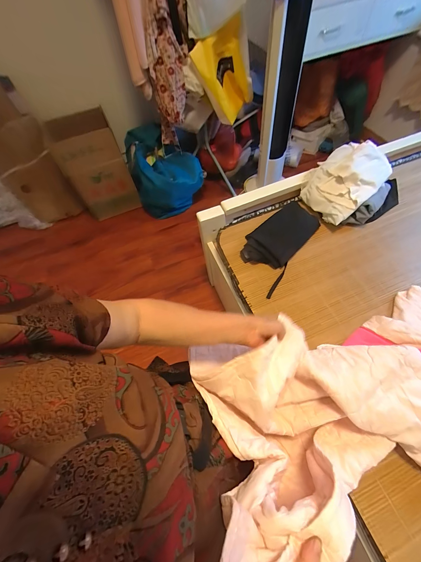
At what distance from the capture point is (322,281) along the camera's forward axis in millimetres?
764

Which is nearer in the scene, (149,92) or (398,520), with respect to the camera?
(398,520)

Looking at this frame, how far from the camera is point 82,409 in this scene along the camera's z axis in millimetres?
192

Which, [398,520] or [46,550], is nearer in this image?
[46,550]

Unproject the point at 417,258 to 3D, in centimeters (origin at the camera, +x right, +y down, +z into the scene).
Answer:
(70.6, -7.2, 75.9)

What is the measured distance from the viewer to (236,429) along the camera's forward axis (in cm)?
42.5

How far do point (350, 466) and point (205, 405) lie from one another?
32.6cm

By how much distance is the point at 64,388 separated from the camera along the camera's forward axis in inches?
7.46

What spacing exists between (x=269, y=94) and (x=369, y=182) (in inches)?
28.84

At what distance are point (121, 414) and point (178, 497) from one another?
0.345 feet

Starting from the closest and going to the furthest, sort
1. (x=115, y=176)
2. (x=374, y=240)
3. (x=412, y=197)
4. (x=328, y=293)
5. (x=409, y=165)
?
(x=328, y=293), (x=374, y=240), (x=412, y=197), (x=409, y=165), (x=115, y=176)

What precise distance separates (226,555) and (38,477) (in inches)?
9.05

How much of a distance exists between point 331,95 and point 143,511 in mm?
2220

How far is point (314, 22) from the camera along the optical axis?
3.696ft

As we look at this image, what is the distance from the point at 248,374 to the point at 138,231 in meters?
1.350

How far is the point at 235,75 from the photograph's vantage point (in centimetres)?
117.1

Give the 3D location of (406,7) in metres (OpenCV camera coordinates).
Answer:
(0.952, -1.308, 1.161)

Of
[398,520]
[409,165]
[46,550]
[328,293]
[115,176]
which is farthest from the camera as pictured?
[115,176]

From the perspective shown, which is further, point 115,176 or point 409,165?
point 115,176

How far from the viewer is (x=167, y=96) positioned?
1.117 meters

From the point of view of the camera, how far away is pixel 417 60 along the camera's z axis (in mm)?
1371

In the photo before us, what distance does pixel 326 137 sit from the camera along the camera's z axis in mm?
1780

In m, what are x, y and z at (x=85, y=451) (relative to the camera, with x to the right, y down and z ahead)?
(-0.105, 0.145, 0.193)
